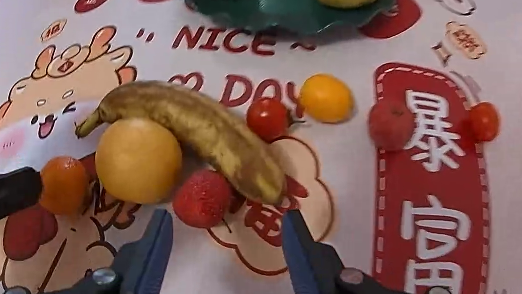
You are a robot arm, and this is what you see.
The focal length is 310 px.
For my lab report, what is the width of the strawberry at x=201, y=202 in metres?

0.028 m

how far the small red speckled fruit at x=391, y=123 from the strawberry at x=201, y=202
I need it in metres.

Best guess: 0.126 m.

